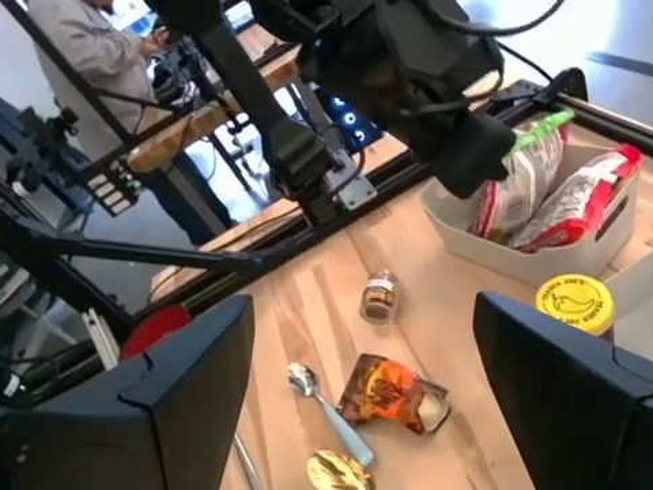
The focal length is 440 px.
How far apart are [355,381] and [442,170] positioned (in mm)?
249

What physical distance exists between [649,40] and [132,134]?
2.421m

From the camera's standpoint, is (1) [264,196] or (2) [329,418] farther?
(1) [264,196]

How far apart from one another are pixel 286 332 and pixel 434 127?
338 mm

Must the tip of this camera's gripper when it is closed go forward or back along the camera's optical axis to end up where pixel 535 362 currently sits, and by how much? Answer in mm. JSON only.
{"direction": "back", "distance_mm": 29}

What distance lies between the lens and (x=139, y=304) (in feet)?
2.411

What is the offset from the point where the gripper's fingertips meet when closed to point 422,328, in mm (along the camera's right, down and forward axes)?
(94, 74, 380)

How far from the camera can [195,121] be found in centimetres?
157.9

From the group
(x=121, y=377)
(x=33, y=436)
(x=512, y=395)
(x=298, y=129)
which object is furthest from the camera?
(x=298, y=129)

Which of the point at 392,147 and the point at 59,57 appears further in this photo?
the point at 59,57

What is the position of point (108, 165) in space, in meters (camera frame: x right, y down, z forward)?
(-0.835, -0.305, 1.702)

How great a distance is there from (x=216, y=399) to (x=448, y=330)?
0.423 meters

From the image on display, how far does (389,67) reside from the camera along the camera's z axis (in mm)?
297

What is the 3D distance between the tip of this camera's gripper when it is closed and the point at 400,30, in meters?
0.229

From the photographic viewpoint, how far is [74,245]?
1.964ft

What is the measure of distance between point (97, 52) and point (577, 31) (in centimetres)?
248.9

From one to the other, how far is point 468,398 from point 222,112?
4.651 ft

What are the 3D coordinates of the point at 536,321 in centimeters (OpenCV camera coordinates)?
(4.1, 1.5, 8.6)

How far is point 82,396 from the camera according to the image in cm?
6.2

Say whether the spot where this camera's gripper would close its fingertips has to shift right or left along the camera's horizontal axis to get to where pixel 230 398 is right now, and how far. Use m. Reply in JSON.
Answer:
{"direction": "left", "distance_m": 0.031}

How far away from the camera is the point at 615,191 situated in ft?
1.255

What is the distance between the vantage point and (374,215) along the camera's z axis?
0.675m

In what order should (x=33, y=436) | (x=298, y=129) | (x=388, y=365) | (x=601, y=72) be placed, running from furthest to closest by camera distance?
(x=601, y=72)
(x=298, y=129)
(x=388, y=365)
(x=33, y=436)

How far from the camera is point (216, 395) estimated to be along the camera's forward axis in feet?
0.265

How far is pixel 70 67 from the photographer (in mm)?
1577

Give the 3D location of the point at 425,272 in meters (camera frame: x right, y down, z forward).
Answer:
(0.122, 0.034, 0.544)

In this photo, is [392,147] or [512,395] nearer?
[512,395]
